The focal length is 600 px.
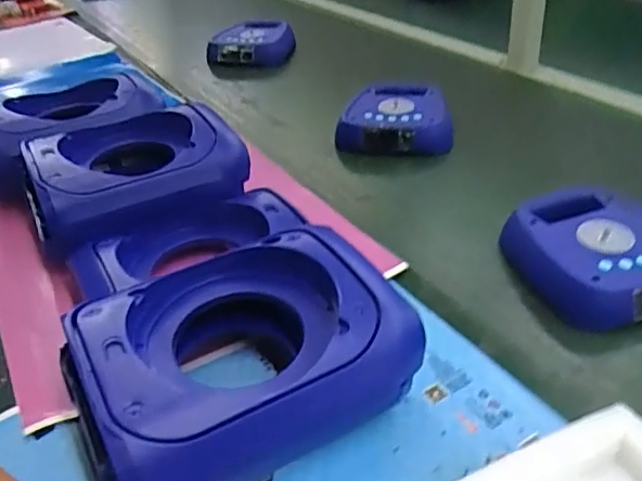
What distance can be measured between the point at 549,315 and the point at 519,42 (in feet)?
2.170

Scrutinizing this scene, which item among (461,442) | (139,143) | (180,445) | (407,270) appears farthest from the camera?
(139,143)

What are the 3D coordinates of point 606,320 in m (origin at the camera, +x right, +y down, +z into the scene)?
(0.251, 0.070, 0.527)

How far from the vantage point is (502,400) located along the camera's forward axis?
0.468m

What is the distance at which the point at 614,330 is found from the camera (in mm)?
543

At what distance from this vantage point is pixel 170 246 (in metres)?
0.622

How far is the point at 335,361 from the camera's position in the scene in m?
0.393

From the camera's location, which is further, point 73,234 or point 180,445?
point 73,234

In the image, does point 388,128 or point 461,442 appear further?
point 388,128

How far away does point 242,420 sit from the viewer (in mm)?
364

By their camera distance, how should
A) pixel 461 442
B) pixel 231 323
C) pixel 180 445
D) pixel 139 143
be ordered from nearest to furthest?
pixel 180 445 < pixel 461 442 < pixel 231 323 < pixel 139 143

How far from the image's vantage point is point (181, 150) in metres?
0.677

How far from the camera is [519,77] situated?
108.8 cm

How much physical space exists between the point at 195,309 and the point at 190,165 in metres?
0.238

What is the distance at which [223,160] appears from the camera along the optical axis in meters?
0.679

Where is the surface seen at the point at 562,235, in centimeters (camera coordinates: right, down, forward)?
(24.0, -0.5, 60.0)

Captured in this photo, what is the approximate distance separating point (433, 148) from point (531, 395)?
46.5cm

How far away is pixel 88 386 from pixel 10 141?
0.505 m

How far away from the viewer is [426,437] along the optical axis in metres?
0.445

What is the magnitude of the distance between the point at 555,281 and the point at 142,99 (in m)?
0.566

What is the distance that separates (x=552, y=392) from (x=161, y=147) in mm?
521

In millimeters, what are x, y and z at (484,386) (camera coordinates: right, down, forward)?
(131, 117, 481)

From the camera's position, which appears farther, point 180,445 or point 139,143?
point 139,143
